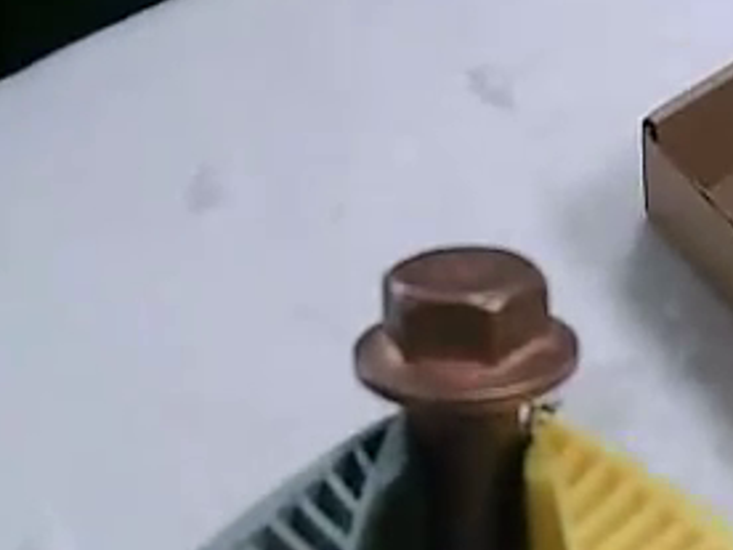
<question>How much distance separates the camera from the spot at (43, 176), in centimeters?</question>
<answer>48.4 cm.</answer>
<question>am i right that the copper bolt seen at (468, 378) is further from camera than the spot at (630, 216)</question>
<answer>Nope.</answer>
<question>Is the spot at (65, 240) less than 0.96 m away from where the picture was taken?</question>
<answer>Yep.</answer>
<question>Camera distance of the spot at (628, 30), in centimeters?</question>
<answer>46.2 cm.</answer>
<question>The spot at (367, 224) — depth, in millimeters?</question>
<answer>436 mm.</answer>
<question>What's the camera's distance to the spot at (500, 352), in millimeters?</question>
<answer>118 mm.</answer>
